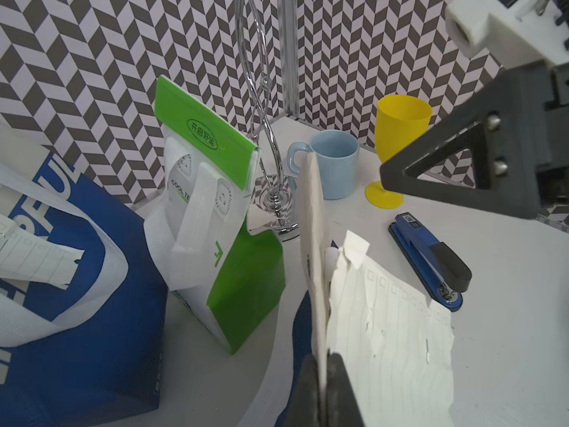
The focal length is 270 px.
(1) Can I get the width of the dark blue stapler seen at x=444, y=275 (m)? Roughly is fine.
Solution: 0.06m
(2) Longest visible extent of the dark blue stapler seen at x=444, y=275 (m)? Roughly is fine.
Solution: 0.15m
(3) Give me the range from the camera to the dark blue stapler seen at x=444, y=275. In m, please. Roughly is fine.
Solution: 0.36m
